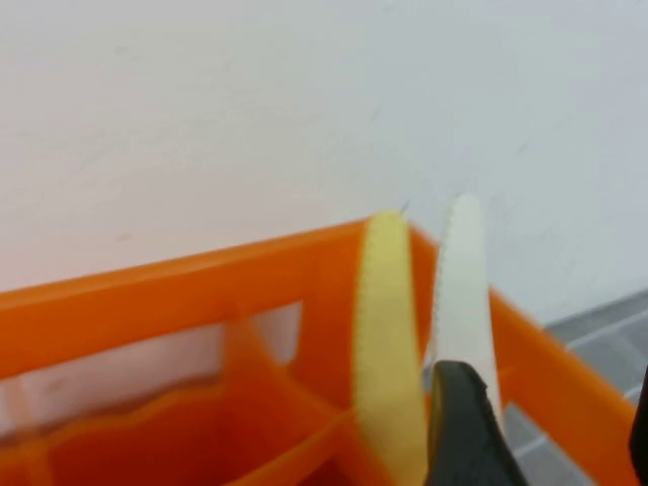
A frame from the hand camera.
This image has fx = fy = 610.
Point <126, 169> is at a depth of 8.0 in.
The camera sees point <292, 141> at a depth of 9.0 in.
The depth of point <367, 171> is 9.9 in.
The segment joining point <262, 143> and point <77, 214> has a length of 2.7 in.
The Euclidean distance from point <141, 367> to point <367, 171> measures 4.8 in.
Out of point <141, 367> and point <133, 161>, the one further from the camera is point <141, 367>.
